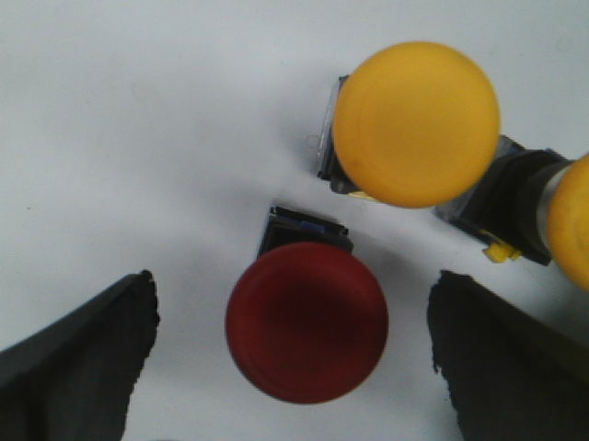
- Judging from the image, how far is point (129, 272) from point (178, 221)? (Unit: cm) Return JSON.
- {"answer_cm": 2.7}
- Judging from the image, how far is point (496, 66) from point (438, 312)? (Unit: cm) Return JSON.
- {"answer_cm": 11.0}
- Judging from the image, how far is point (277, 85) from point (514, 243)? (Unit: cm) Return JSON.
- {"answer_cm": 10.0}
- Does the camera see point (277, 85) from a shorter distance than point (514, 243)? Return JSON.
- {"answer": false}
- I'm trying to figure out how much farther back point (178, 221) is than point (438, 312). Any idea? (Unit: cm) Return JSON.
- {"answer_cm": 6.1}
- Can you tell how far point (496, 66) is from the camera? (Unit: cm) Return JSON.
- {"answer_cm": 17.8}
